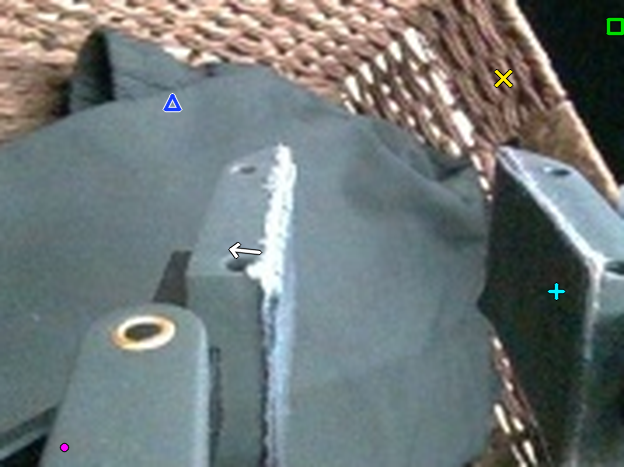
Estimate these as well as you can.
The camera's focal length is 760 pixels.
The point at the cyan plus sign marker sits 8cm from the camera.
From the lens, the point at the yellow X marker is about 38cm away.
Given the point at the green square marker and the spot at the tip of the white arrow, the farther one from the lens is the point at the green square marker.
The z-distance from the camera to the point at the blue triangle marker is 25cm.
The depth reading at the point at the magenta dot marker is 6cm.
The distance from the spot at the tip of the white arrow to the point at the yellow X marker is 32cm.
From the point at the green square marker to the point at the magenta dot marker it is 135cm.
